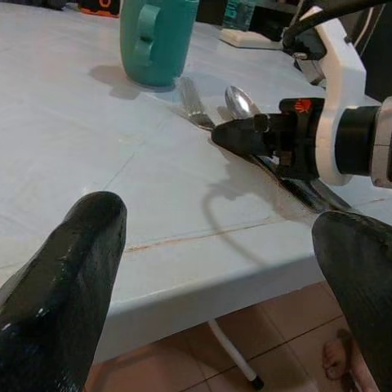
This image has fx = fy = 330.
Q: Please compute the straight-line distance between the mug @ column 153, row 40 and the point at column 117, row 330. Answer in cm.
A: 27.7 cm
Q: Please compute the straight-line distance between the point at column 346, row 153 and the point at column 84, row 257. Answer in cm.
A: 18.4 cm
Q: Please compute the straight-line distance between the point at column 189, row 193 and the point at column 217, row 308. Answer in cm.
A: 8.1 cm
